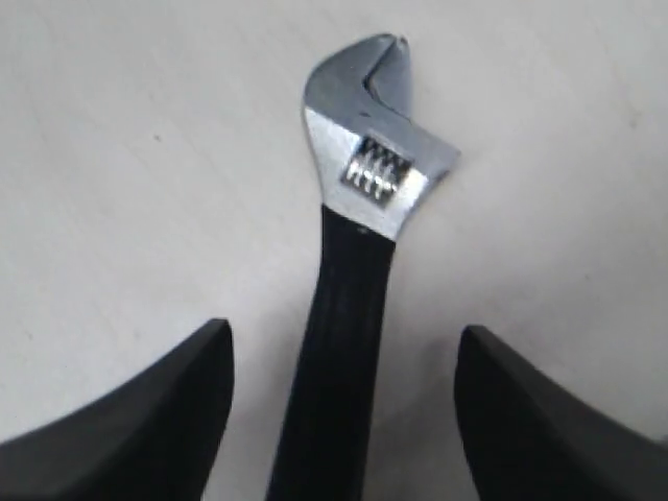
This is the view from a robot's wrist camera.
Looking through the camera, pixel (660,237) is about 0.15 meters away.
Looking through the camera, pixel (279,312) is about 0.15 meters away.
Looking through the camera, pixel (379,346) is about 0.15 meters away.
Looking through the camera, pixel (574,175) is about 0.15 meters away.
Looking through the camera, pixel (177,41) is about 0.17 meters away.
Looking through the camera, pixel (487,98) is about 0.16 meters away.
